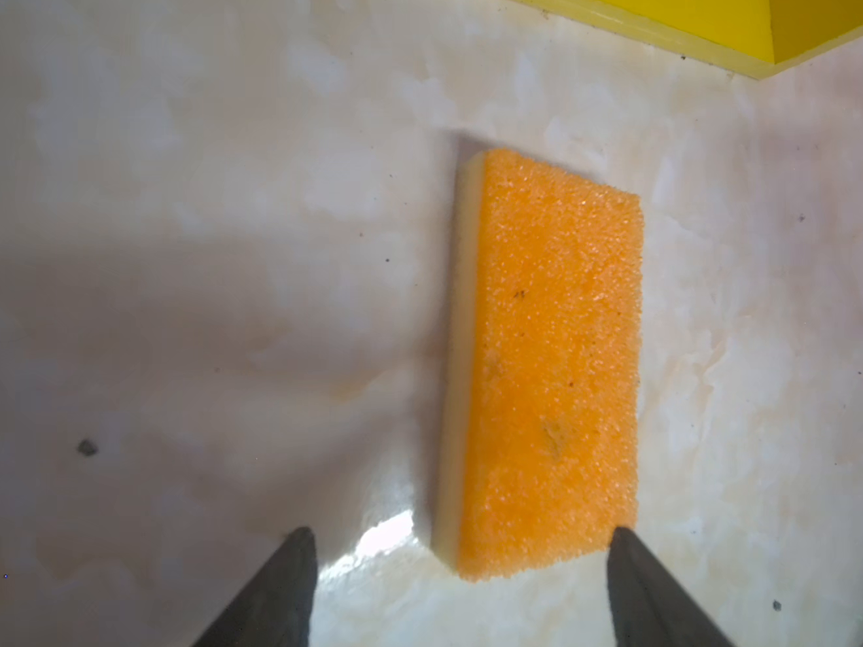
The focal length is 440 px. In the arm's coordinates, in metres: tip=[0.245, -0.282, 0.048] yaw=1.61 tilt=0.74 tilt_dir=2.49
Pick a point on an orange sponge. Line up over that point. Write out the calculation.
Orange sponge: at (538, 441)
Where the gripper would land: (384, 497)
Offset right in the image ~ 0.042 m
Offset up in the image ~ 0.013 m
Image right, in the arm's axes = (cos(yaw), sin(yaw)) = (cos(1.61), sin(1.61)) = (-0.039, 0.999)
Image up, in the arm's axes = (-sin(yaw), cos(yaw)) = (-0.999, -0.039)
Move = offset right * image right + offset up * image up = 0.042 * (-0.039, 0.999) + 0.013 * (-0.999, -0.039) = (-0.015, 0.041) m
Target = tip + move = (0.245, -0.282) + (-0.015, 0.041) = (0.230, -0.241) m
Distance to move = sqrt((-0.015)**2 + 0.041**2) = 0.044 m
Lined up before moving (within 0.02 m)? 0.044 >= 0.02, so no
